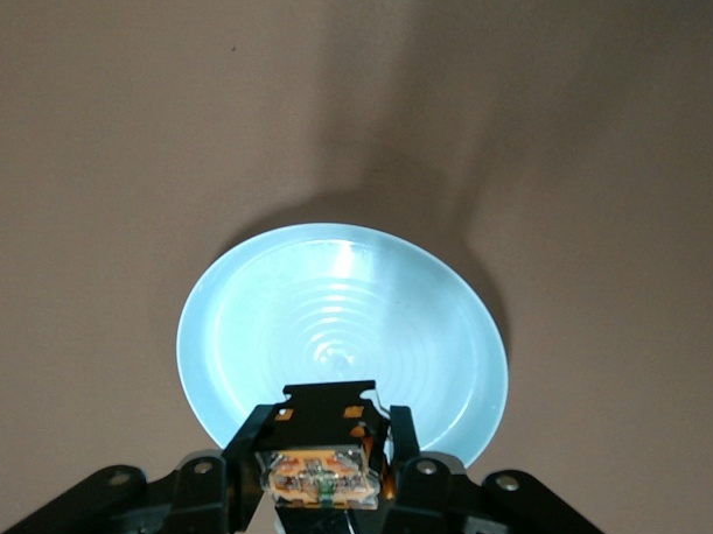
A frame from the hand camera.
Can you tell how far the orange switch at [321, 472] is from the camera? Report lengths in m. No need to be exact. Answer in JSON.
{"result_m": 0.12}
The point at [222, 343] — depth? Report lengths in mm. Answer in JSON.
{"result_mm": 266}
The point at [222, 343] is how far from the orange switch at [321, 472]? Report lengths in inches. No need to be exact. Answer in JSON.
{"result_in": 6}
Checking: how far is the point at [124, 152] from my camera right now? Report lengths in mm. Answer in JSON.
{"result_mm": 238}
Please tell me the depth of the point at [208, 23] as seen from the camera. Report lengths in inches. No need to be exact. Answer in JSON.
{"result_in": 8}
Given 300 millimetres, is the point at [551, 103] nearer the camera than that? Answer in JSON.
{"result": true}
